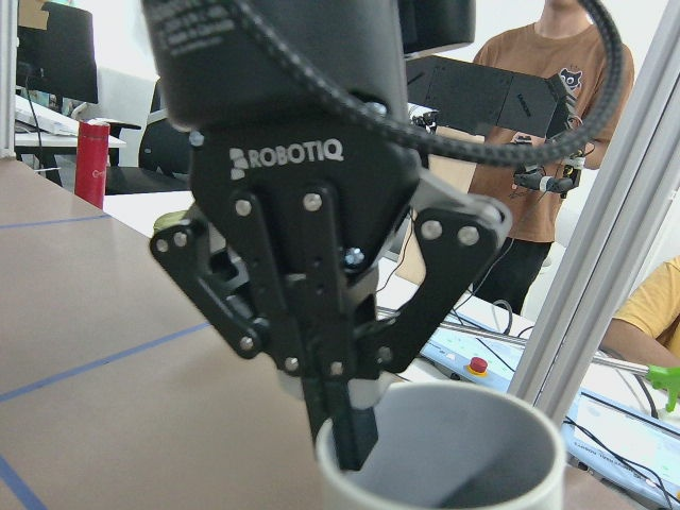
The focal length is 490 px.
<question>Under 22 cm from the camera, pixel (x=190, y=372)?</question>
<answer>No.</answer>
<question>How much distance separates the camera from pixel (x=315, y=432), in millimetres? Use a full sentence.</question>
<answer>Measured from the camera, pixel (x=315, y=432) is 182 mm away.</answer>
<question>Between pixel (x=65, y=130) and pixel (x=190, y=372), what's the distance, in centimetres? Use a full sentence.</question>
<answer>The 3D distance between pixel (x=65, y=130) and pixel (x=190, y=372) comes to 175.2 cm.</answer>
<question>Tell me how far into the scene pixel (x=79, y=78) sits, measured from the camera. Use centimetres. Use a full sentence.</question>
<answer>The camera sees pixel (x=79, y=78) at a depth of 176.8 cm.</answer>
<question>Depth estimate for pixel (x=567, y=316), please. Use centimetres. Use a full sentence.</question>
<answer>The distance between the lens and pixel (x=567, y=316) is 49.0 cm.</answer>
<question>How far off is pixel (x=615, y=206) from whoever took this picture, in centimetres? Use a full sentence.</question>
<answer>From the viewpoint of this photo, pixel (x=615, y=206) is 45.2 cm away.</answer>
